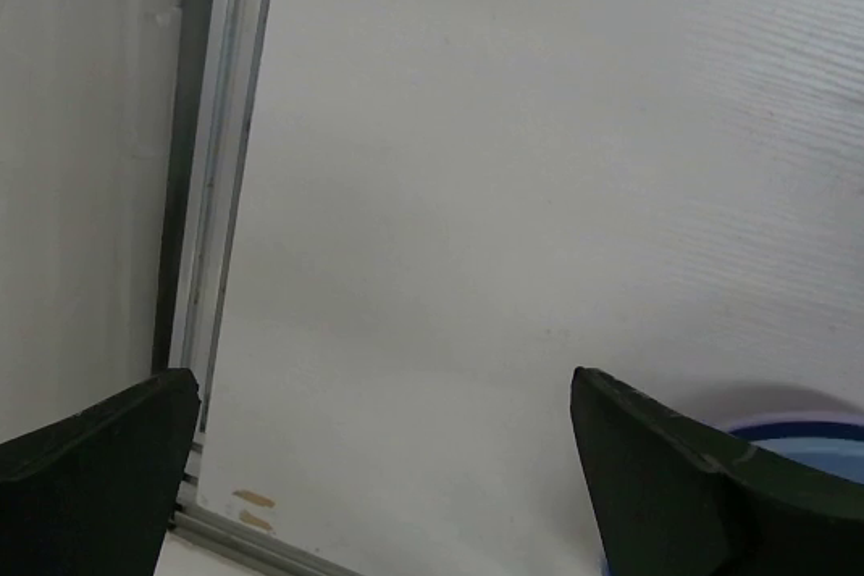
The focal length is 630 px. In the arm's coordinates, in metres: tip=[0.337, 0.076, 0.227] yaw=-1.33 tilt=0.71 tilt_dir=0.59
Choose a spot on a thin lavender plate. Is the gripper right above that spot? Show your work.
Thin lavender plate: pixel (851, 421)
Spot straight below the gripper: (499, 255)
Offset right in the picture ≈ 0.180 m
Offset up in the picture ≈ -0.077 m
Picture right, in the arm's axes = (cos(yaw), sin(yaw)) = (cos(-1.33), sin(-1.33)) = (0.238, -0.971)
Picture up, in the arm's axes = (-sin(yaw), cos(yaw)) = (0.971, 0.238)
Move = offset right × picture right + offset up × picture up = 0.180 × (0.238, -0.971) + (-0.077) × (0.971, 0.238) = (-0.032, -0.193) m
Goal = tip + move = (0.337, 0.076) + (-0.032, -0.193) = (0.305, -0.117) m
Distance to move = √((-0.032)² + (-0.193)²) = 0.196 m
Lined up (within 0.02 m)? 0.196 ≥ 0.02, so no
